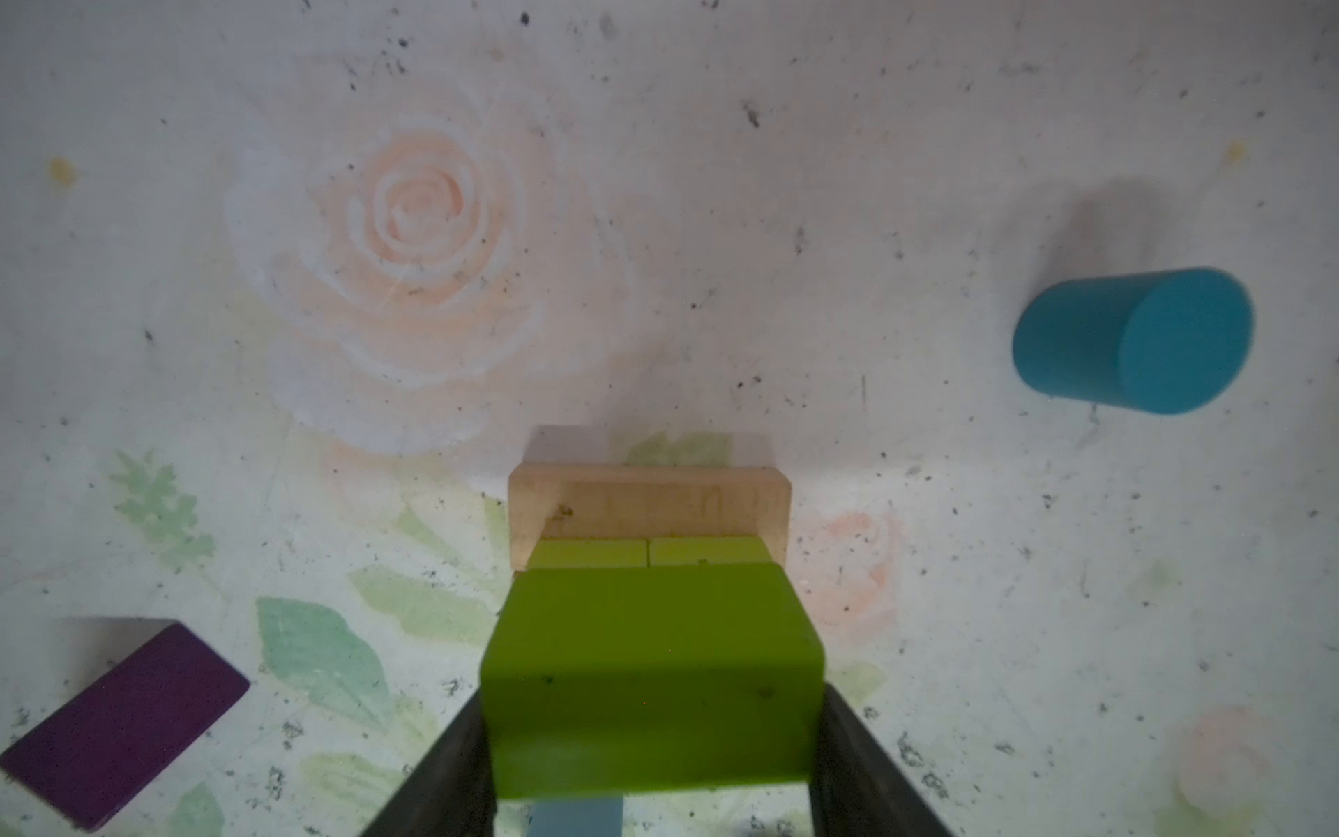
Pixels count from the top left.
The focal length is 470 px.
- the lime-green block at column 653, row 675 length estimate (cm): 5.9
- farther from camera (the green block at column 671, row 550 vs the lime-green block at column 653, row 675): green block
